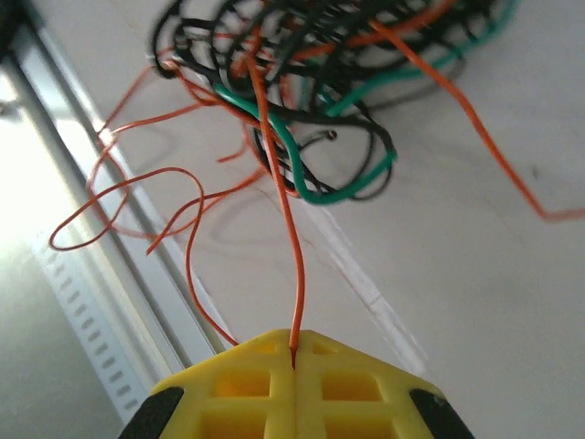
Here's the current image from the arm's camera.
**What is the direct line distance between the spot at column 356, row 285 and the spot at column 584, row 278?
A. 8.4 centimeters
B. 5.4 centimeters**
A. 8.4 centimeters

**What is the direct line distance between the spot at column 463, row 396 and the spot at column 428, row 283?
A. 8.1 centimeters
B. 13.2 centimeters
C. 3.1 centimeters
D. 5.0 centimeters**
D. 5.0 centimeters

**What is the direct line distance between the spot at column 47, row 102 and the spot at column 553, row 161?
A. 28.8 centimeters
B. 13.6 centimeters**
A. 28.8 centimeters

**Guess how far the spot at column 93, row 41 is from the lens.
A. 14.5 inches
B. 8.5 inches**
B. 8.5 inches

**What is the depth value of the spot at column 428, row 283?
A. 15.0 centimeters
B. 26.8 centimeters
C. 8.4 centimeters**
A. 15.0 centimeters

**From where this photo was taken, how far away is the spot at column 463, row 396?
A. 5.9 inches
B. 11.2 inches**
A. 5.9 inches

